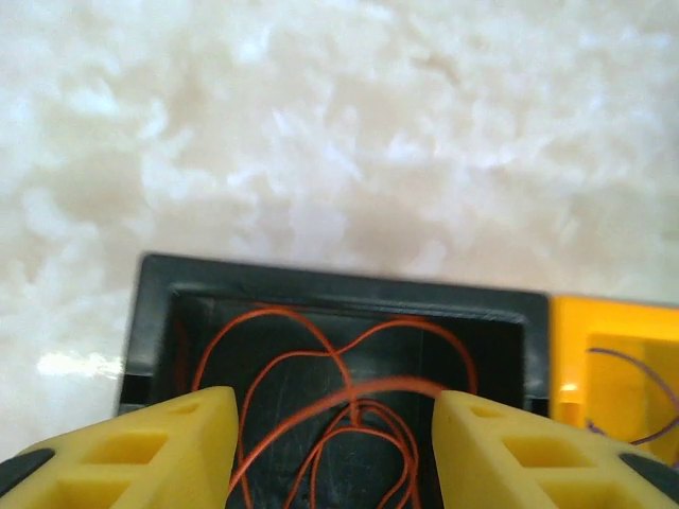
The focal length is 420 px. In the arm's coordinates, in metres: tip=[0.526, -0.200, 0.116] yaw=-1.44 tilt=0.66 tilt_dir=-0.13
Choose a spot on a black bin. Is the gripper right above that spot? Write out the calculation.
Black bin: at (318, 290)
Going straight down, the gripper lands at: (292, 373)
Offset right in the picture ≈ -0.002 m
Offset up in the picture ≈ 0.029 m
Picture right, in the arm's axes = (cos(yaw), sin(yaw)) = (cos(-1.44), sin(-1.44)) = (0.130, -0.991)
Picture up, in the arm's axes = (-sin(yaw), cos(yaw)) = (0.991, 0.130)
Move = offset right × picture right + offset up × picture up = -0.002 × (0.130, -0.991) + 0.029 × (0.991, 0.130) = (0.028, 0.006) m
Goal = tip + move = (0.526, -0.200) + (0.028, 0.006) = (0.554, -0.194) m
Length of the move = √(0.028² + 0.006²) = 0.029 m
Lined up (within 0.02 m)? 0.029 ≥ 0.02, so no
